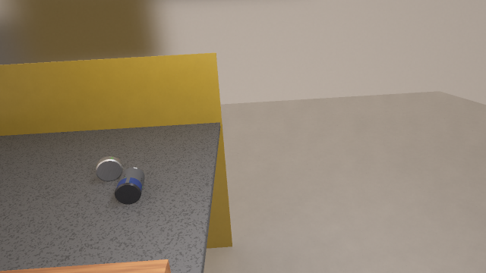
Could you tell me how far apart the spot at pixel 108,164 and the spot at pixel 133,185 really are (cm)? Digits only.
19.6
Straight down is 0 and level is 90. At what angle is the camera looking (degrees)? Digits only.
68
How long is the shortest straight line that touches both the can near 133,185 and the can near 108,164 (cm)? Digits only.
6.7
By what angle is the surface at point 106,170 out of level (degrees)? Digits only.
90
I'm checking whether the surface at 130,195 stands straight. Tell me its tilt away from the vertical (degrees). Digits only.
0
